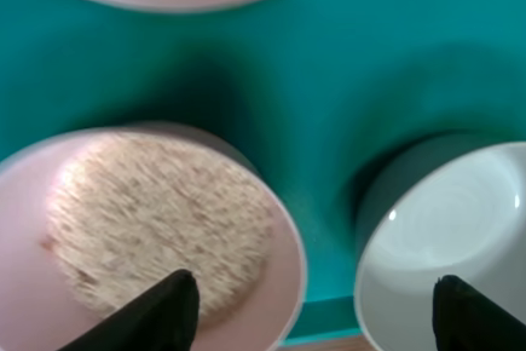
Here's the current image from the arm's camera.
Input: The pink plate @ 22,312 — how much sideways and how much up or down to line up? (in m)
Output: I'd say 0.113m to the left and 0.049m down.
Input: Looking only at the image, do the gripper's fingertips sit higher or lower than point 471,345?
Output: In the image, the gripper's fingertips appear higher than point 471,345.
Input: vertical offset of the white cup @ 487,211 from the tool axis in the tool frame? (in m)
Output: Move 0.046m down.
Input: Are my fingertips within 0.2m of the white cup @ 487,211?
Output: yes
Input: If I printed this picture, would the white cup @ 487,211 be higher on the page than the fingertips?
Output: Yes.
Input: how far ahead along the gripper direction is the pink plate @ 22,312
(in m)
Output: The pink plate @ 22,312 is 0.036m ahead.
